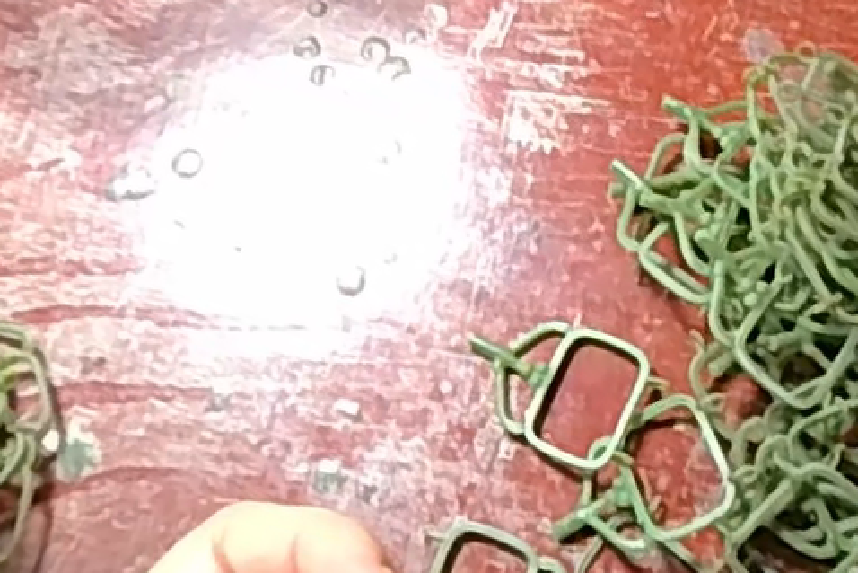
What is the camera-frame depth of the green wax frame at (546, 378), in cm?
24.0
